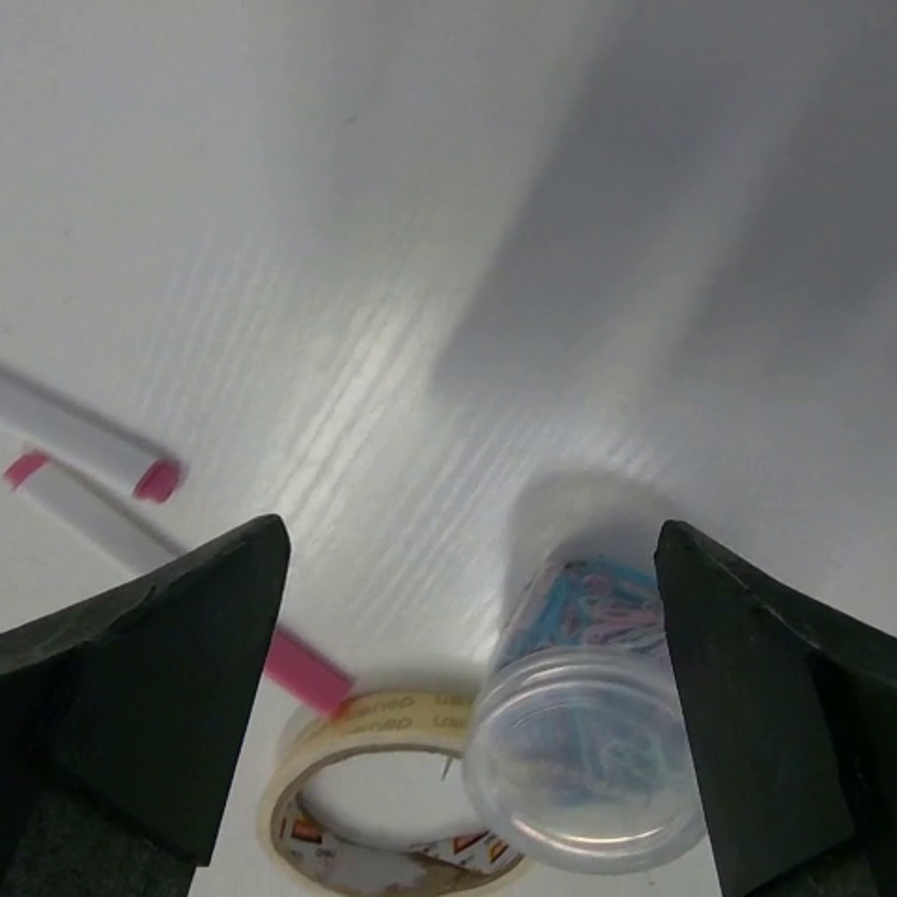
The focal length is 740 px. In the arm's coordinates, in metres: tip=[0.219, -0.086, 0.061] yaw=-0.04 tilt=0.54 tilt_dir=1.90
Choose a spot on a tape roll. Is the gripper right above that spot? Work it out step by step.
Tape roll: at (382, 720)
Going straight down, the gripper lands at: (516, 449)
Gap right in the image ≈ -0.039 m
Gap up in the image ≈ -0.089 m
Image right, in the arm's axes = (cos(yaw), sin(yaw)) = (cos(-0.04), sin(-0.04)) = (0.999, -0.040)
Image up, in the arm's axes = (-sin(yaw), cos(yaw)) = (0.040, 0.999)
Move = gap right × image right + gap up × image up = -0.039 × (0.999, -0.040) + (-0.089) × (0.040, 0.999) = (-0.043, -0.087) m
Target = tip + move = (0.219, -0.086) + (-0.043, -0.087) = (0.176, -0.173) m
Distance to move = √((-0.043)² + (-0.087)²) = 0.097 m
Lined up (within 0.02 m)? 0.097 ≥ 0.02, so no
